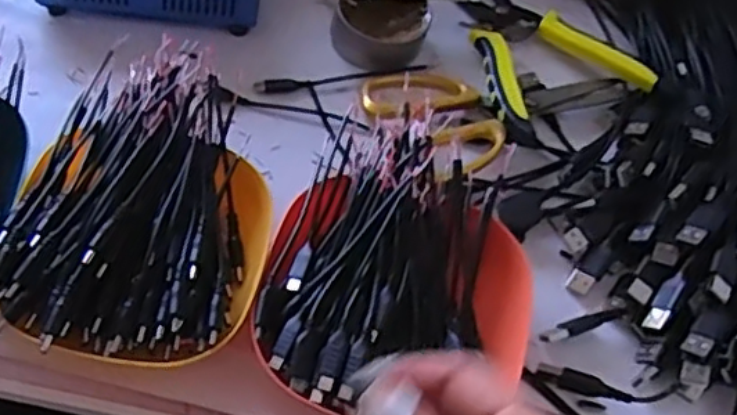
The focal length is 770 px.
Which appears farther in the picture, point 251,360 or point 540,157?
point 540,157

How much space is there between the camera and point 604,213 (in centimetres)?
48.1

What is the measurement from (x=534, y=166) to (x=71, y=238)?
292 mm

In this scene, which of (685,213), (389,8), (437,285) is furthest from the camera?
(389,8)

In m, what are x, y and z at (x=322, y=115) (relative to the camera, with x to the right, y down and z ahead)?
(-0.031, -0.059, 0.504)

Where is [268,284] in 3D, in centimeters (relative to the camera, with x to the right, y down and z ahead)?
(-5.2, 4.0, 39.6)

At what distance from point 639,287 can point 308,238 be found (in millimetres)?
189

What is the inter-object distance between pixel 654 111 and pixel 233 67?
26.8 centimetres

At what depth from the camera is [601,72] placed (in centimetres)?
55.9

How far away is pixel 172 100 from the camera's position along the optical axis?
42.5 centimetres

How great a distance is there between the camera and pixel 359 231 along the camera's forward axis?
1.353ft

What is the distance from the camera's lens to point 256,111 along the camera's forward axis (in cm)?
49.0

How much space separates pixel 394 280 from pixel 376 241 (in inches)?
0.87

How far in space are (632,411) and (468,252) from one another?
11.9 centimetres

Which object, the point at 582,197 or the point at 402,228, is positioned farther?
the point at 582,197

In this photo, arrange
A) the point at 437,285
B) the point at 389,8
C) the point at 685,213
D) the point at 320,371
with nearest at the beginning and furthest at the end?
the point at 320,371, the point at 437,285, the point at 685,213, the point at 389,8

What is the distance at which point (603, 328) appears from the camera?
1.509 ft

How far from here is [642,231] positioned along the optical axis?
478 millimetres

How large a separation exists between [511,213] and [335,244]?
0.124 m

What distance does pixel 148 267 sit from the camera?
37.5cm

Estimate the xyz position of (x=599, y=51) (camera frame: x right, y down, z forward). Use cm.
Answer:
(15.2, -10.5, 56.1)

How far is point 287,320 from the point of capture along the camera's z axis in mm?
390
